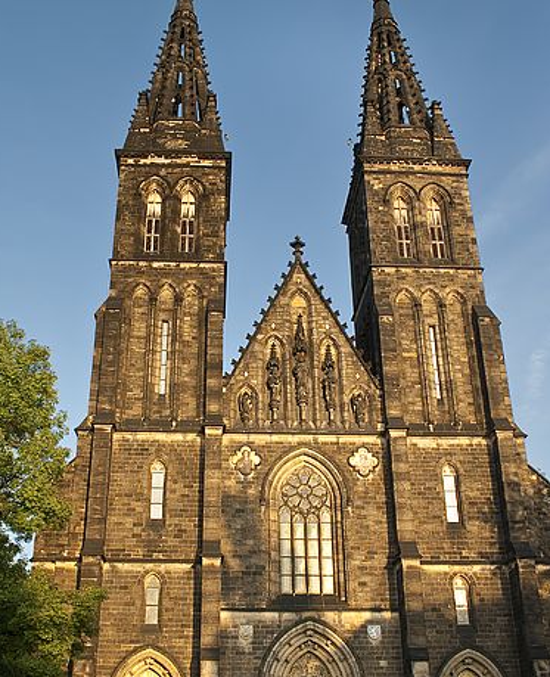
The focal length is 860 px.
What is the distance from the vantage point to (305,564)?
90.5 feet

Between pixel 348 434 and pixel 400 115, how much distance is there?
1589 cm

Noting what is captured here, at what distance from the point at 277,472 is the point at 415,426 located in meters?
5.04

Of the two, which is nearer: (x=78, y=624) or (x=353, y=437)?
(x=78, y=624)

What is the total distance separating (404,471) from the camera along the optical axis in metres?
28.3

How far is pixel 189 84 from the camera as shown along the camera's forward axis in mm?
38119

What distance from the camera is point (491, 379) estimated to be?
3034 centimetres

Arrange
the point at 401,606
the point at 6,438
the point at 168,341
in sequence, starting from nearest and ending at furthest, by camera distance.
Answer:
the point at 6,438
the point at 401,606
the point at 168,341

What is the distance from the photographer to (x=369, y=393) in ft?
99.0

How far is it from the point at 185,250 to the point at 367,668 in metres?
16.6

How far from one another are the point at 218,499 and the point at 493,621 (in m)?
9.47

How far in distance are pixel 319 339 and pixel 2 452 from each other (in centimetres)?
1320

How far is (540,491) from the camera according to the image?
94.2 feet

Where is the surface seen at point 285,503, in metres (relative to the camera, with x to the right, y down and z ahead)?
(0.35, 5.51, 28.48)

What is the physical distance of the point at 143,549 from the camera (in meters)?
27.0

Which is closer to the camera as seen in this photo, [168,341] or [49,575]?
[49,575]

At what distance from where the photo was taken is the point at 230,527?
27626 millimetres

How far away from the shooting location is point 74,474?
28.0 meters

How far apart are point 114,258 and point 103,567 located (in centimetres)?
1177

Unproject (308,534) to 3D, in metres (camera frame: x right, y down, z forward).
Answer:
(1.12, 6.44, 28.03)

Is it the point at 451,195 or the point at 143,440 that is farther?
the point at 451,195

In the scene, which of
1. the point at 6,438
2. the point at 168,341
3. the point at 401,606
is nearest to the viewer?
the point at 6,438

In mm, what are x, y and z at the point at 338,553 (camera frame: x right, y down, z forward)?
(2058, 6985, 27650)
